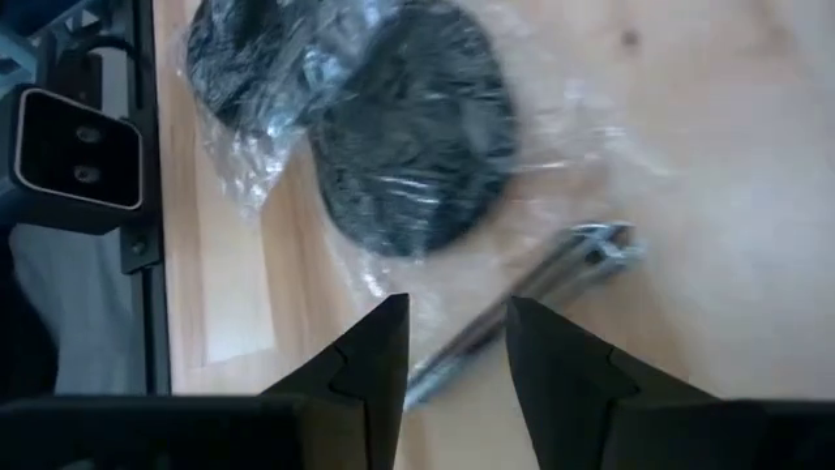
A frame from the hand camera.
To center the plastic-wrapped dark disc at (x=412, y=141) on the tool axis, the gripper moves 12 mm left and 36 mm up.
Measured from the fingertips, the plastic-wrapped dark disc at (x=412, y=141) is 61 mm away.
